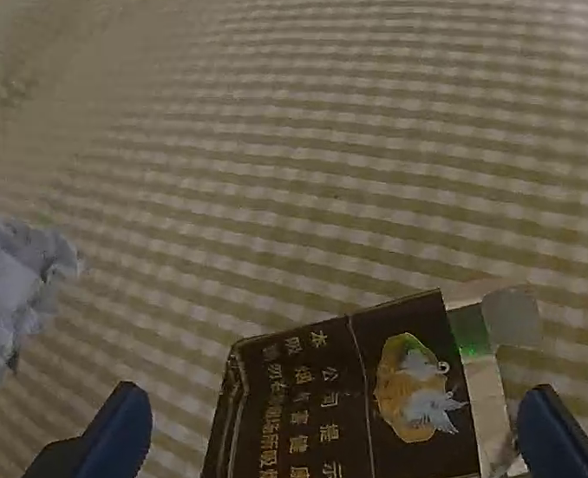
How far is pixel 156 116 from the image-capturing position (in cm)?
25.5

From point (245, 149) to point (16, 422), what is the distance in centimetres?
15.0

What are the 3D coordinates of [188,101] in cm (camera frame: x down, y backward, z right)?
(-6.7, -25.2, -5.2)

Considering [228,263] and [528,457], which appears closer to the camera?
[528,457]

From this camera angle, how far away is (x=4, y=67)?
13.93 inches

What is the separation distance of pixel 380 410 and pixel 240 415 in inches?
1.57

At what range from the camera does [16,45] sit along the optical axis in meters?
0.362

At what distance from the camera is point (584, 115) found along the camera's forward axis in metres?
0.167

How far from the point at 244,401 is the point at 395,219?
0.077 meters

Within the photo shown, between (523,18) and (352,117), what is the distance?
9.0 centimetres

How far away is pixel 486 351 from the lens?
12.3 centimetres

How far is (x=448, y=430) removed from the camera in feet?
0.371

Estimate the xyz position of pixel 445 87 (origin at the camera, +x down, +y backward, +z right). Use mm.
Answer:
(-60, -197, 58)

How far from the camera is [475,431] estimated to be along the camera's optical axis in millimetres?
111

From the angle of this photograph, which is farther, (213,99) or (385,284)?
(213,99)

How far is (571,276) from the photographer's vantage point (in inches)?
5.58

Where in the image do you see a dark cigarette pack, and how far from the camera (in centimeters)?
[366,415], 12.4 centimeters

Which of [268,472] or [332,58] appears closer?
[268,472]
